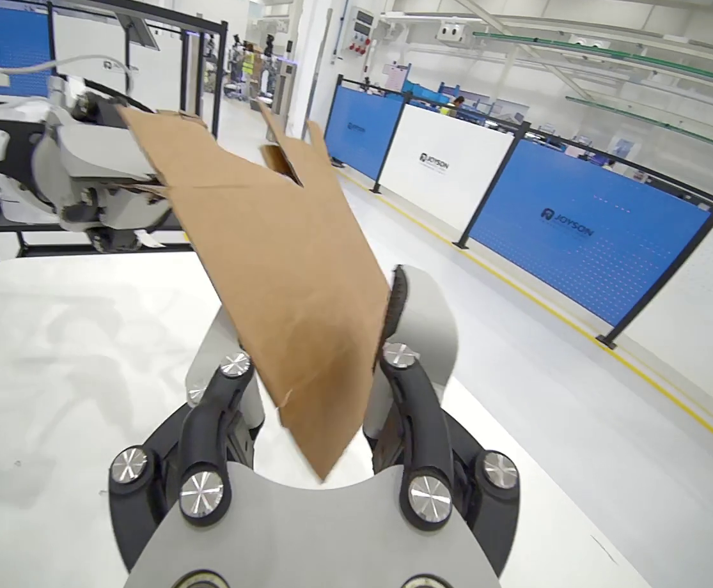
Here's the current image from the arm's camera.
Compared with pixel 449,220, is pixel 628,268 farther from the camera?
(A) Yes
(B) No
(B) No

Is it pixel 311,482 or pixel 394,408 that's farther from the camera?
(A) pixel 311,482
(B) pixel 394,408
(A) pixel 311,482

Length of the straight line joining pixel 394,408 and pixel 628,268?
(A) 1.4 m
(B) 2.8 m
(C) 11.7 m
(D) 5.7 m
(B) 2.8 m

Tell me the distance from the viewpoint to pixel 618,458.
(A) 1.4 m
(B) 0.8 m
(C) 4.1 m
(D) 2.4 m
(A) 1.4 m

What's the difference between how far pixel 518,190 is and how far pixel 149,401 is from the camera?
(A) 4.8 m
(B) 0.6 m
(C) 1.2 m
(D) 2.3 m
(D) 2.3 m

